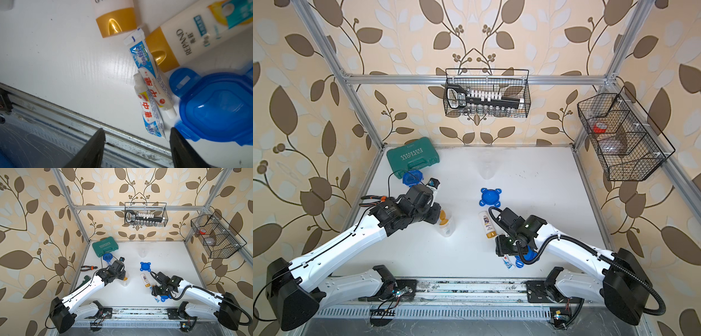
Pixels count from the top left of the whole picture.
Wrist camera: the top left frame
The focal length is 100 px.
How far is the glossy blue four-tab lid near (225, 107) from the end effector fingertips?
approx. 0.106 m
